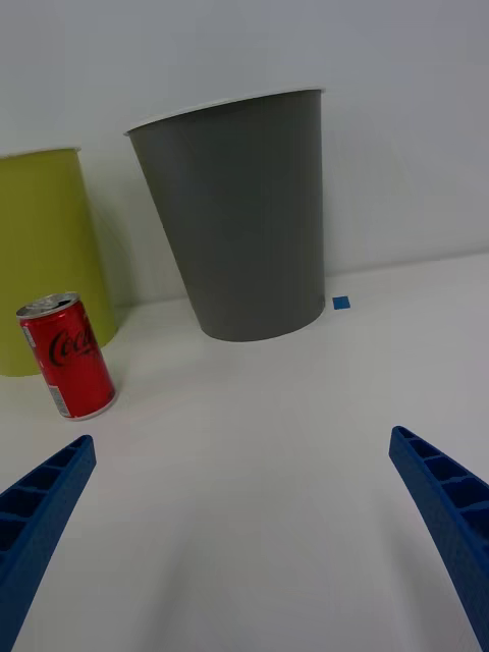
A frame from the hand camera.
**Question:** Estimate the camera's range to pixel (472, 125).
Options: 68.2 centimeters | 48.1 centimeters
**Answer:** 48.1 centimeters

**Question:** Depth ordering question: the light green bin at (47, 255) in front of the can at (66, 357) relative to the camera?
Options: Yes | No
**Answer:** No

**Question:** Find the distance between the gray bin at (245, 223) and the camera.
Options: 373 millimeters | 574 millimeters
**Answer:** 373 millimeters

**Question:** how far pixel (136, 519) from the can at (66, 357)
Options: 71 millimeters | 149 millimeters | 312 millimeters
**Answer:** 149 millimeters

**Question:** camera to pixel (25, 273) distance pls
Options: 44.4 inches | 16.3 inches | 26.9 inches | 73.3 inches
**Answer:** 16.3 inches

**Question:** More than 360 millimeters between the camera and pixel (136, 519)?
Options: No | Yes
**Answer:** No

